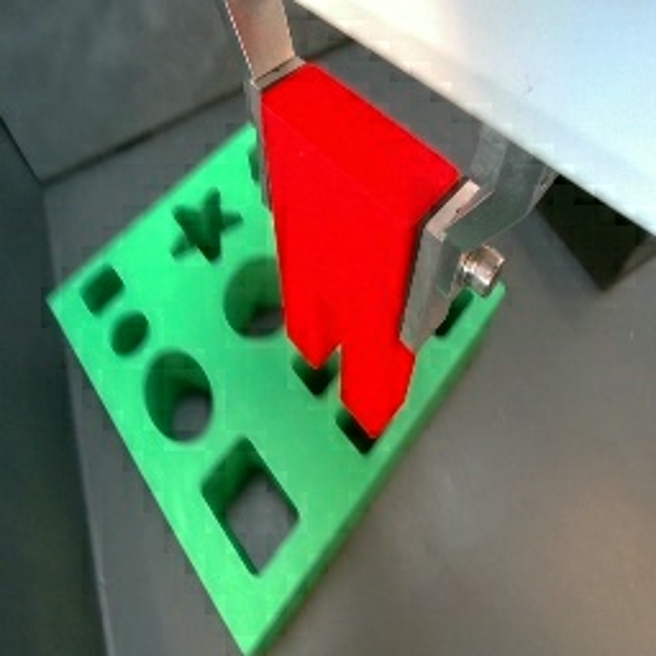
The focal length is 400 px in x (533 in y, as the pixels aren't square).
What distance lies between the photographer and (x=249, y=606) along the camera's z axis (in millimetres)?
205

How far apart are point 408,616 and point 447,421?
0.100 metres

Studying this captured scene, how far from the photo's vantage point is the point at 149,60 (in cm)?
40.6

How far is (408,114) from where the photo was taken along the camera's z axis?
416 mm

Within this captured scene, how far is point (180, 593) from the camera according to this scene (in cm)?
25.3

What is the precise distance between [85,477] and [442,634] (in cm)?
25.2

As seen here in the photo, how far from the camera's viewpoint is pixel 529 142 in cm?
7.1

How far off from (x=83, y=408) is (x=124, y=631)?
0.127m

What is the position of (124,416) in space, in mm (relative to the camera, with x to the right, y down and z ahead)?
(-122, 40, 248)

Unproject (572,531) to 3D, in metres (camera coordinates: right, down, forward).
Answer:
(0.162, 0.097, 0.255)

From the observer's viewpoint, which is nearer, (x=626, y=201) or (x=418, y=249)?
(x=626, y=201)

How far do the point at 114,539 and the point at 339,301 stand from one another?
218mm

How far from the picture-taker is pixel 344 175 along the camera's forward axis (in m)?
0.118

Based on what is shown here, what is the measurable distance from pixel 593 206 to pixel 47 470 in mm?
418

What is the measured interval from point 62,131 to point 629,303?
0.526 meters

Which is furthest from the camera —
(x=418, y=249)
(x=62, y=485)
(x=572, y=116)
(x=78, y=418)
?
(x=78, y=418)

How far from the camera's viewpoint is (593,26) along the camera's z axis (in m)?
0.058

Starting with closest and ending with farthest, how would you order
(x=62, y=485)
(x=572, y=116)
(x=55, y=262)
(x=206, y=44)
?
(x=572, y=116) < (x=62, y=485) < (x=55, y=262) < (x=206, y=44)

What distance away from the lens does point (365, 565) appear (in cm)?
25.4

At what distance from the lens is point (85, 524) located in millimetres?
271

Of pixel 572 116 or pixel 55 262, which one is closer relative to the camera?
pixel 572 116

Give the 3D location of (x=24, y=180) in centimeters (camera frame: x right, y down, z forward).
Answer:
(-28.1, -10.7, 37.7)

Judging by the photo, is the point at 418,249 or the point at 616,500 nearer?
the point at 418,249
